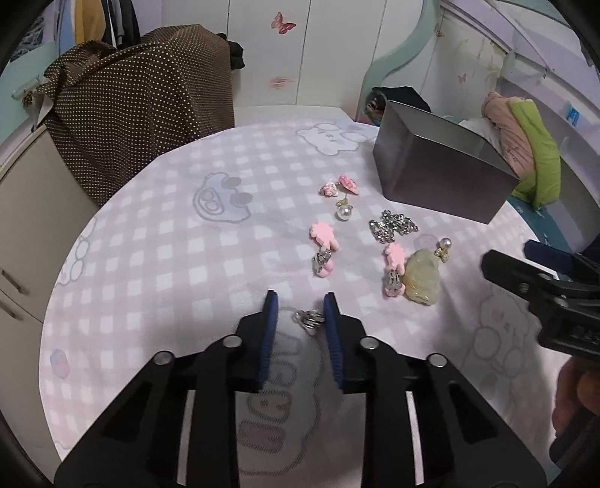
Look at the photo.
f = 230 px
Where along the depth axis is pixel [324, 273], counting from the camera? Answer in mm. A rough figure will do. 141
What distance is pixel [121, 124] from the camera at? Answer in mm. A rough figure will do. 394
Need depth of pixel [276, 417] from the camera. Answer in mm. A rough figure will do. 90
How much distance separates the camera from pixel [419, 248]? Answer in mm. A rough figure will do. 165
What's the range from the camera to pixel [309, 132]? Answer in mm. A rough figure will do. 263
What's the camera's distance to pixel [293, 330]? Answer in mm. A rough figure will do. 121
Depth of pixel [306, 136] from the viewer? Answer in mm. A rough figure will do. 255
